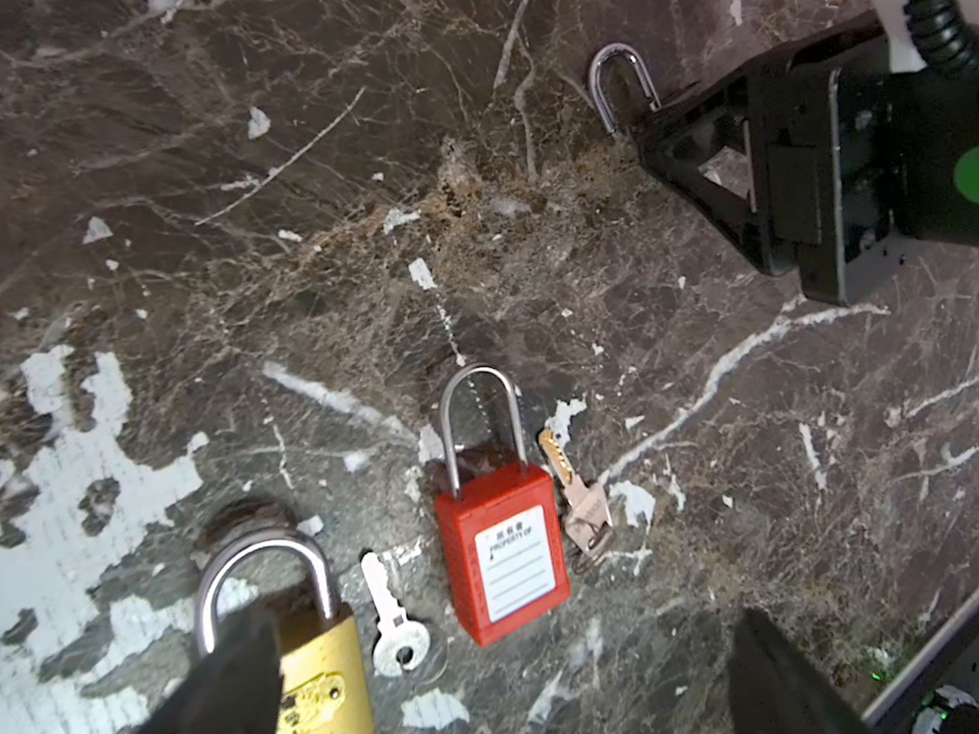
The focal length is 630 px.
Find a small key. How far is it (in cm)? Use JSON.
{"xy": [400, 648], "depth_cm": 21.9}
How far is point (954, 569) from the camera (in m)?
0.399
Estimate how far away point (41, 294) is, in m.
0.168
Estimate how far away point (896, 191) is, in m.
0.180
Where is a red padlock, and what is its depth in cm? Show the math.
Pixel: (500, 518)
Endpoints: (437, 514), (554, 491)
Apparent size = sqrt((554 - 437)^2 + (514 - 491)^2) = 119 px
Actual size: about 4.2 cm
Distance = focal length * actual size / apparent size = 630 * 4.2 / 119 = 22.2 cm
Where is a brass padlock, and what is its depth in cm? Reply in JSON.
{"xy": [324, 715], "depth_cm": 19.1}
